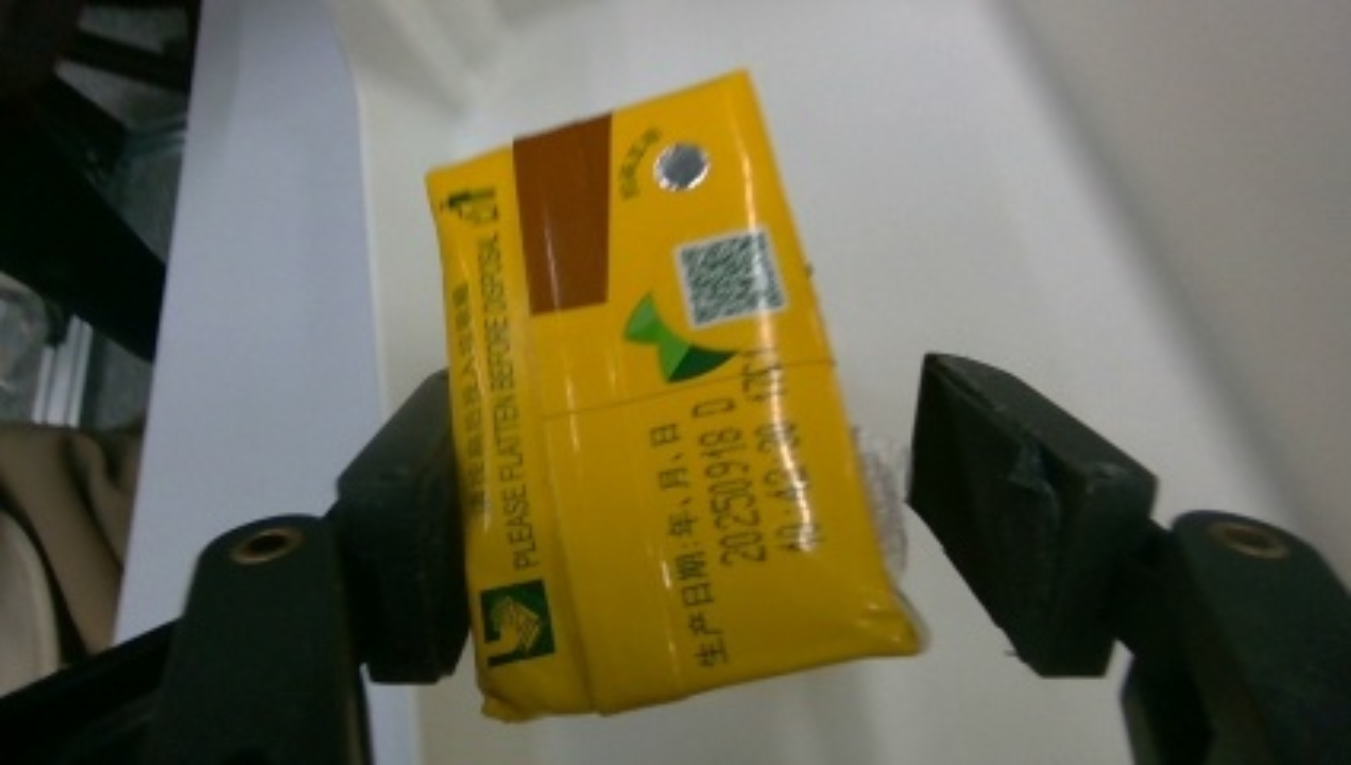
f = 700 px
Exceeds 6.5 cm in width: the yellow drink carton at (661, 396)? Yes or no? no
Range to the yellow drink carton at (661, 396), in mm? roughly 68 mm
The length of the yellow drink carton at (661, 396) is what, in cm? roughly 6.2 cm
